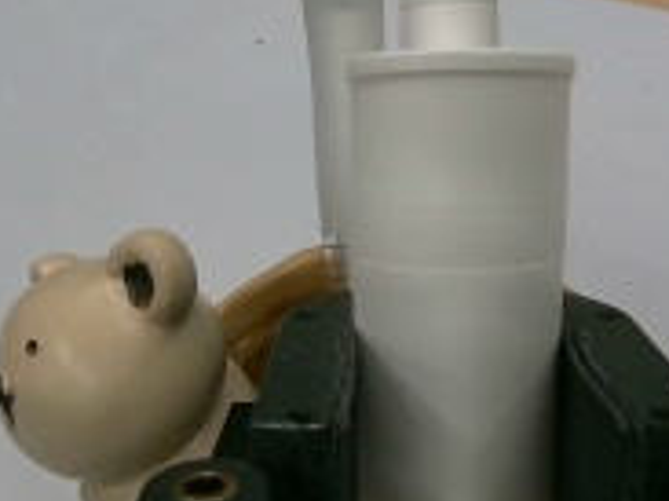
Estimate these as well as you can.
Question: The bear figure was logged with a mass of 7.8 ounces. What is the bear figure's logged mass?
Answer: 7.8 ounces

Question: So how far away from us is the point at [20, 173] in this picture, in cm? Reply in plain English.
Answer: Close to 30.3 cm.

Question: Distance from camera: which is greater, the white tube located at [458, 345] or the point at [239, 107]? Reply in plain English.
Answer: Farther: the point at [239, 107]

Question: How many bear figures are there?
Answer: One

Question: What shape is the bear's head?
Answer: Round, like a ball

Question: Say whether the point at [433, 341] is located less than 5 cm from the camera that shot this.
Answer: no

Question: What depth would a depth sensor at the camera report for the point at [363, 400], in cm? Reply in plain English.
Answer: The camera is 9.0 cm from the point at [363, 400].

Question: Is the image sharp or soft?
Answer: The image is somewhat soft and lacks fine detail.

